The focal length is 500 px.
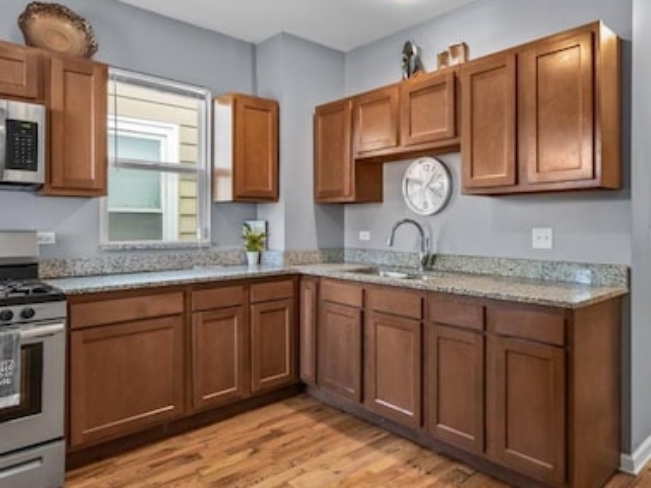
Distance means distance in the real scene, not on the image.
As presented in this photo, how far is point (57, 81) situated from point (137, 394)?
1836mm

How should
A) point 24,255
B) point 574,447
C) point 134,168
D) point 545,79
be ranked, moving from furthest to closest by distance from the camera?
point 134,168 → point 24,255 → point 545,79 → point 574,447

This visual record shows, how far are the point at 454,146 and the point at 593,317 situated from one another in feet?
4.64

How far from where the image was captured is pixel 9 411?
243 centimetres

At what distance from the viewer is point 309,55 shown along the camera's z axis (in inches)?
160

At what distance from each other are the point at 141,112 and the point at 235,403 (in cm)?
215

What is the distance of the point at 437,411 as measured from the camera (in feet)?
8.87

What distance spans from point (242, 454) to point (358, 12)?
2.96m

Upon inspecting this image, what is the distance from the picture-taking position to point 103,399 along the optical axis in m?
2.83

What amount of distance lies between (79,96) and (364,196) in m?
2.02

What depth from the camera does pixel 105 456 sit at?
2926mm

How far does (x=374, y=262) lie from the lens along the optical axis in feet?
13.2

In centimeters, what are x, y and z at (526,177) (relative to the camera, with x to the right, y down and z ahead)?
(111, -37, 263)

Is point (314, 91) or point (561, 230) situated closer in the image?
point (561, 230)

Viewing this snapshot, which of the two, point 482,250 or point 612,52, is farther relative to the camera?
point 482,250

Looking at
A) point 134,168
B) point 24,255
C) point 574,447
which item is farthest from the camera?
point 134,168

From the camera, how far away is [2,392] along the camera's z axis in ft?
7.79

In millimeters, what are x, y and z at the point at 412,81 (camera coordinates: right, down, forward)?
(592, -1100, 3258)

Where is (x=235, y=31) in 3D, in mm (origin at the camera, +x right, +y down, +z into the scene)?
(-692, -1675, 3903)

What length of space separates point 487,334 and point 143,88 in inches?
114

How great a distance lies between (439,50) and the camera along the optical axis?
135 inches

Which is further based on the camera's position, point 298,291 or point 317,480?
point 298,291

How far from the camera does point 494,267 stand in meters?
3.11
